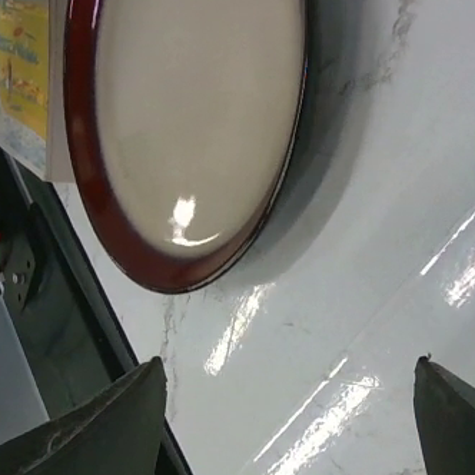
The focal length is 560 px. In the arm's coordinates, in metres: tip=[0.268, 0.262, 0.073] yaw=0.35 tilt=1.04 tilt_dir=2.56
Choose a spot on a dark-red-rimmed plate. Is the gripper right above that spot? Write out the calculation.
Dark-red-rimmed plate: at (186, 42)
Spot straight below the gripper: (419, 344)
Gap right in the picture ≈ -0.127 m
Gap up in the picture ≈ 0.130 m
Picture right, in the arm's axes = (cos(yaw), sin(yaw)) = (cos(0.35), sin(0.35)) = (0.939, 0.343)
Picture up, in the arm's axes = (-sin(yaw), cos(yaw)) = (-0.343, 0.939)
Move = gap right × picture right + gap up × picture up = -0.127 × (0.939, 0.343) + 0.130 × (-0.343, 0.939) = (-0.164, 0.079) m
Goal = tip + move = (0.268, 0.262) + (-0.164, 0.079) = (0.104, 0.341) m
Distance to move = √((-0.164)² + 0.079²) = 0.182 m
Lined up (within 0.02 m)? 0.182 ≥ 0.02, so no
